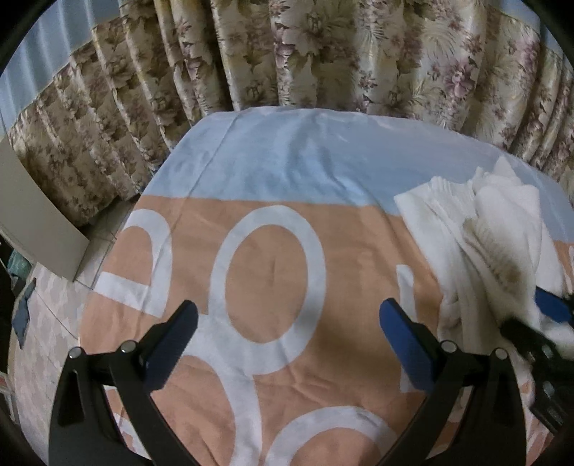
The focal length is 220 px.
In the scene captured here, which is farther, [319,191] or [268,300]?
[319,191]

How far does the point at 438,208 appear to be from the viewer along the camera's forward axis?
0.195 m

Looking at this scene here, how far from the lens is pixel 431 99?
413mm

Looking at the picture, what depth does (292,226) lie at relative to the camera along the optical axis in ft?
0.688

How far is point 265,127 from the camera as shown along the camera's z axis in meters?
0.308

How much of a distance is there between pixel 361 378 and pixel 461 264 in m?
0.138

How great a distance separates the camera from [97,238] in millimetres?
987

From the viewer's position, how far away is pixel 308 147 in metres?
0.277

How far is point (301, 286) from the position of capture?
17.6 cm

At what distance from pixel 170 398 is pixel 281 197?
222mm

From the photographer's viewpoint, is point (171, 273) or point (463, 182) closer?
point (171, 273)

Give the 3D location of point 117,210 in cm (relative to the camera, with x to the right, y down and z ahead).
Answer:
(-106.5, -15.5, 107.8)

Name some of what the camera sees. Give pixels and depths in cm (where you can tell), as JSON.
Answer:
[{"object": "sheet", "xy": [273, 265], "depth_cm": 18.9}, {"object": "garment", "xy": [477, 229]}]

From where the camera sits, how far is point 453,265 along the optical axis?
161mm

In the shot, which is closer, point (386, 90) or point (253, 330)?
point (253, 330)

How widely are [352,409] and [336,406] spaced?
0.012 metres

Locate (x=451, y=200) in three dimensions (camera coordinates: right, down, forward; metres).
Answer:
(0.190, -0.040, 0.202)

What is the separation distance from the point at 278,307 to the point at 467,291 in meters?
0.169
